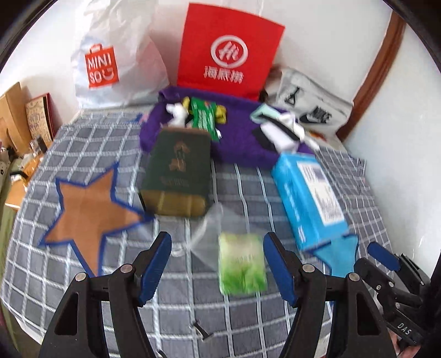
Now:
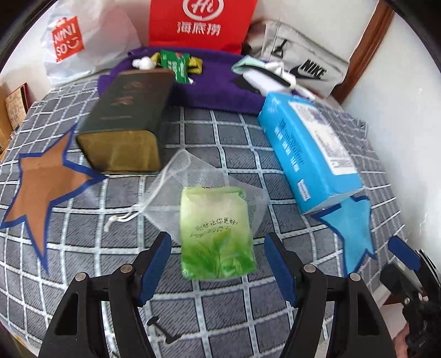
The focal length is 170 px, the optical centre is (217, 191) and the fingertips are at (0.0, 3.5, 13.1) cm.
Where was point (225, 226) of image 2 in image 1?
[248, 260]
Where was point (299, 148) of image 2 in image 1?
[300, 203]
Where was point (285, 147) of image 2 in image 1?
[291, 201]
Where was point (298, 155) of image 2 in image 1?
[300, 208]
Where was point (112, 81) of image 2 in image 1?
[155, 133]
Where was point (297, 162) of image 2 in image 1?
[298, 212]
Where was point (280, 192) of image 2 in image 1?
[285, 234]
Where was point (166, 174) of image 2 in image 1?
[207, 223]
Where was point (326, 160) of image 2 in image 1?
[319, 214]
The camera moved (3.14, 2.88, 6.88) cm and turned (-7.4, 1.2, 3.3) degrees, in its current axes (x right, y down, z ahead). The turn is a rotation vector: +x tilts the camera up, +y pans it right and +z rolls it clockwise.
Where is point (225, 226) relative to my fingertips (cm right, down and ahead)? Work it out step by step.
Match in image 1: (248, 260)
Lens distortion: too large to triangulate
Depth ≈ 12.7 cm
Right of the camera = (x − centre x) × depth / focal length = (225 − 217) × 12.7 / 170 = 0.6 cm
Down from the camera = (y − centre y) × depth / focal length = (226 − 191) × 12.7 / 170 = 2.6 cm
Offset = (right, down, depth) − fingertips = (0.6, 2.6, 12.7) − (0.0, 3.5, 13.1) = (0.6, -0.9, -0.4) cm
Is that point where the fingertips would close? yes
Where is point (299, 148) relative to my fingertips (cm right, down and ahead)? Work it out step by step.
Match in image 1: (300, 203)
Lens distortion: too large to triangulate
Depth ≈ 16.4 cm
Right of the camera ≈ 8.8 cm
Down from the camera ≈ -4.6 cm
Offset = (right, down, depth) − fingertips = (8.8, -4.6, 16.4) − (0.0, 3.5, 13.1) = (8.8, -8.1, 3.3) cm
Is that point where the fingertips would close? no
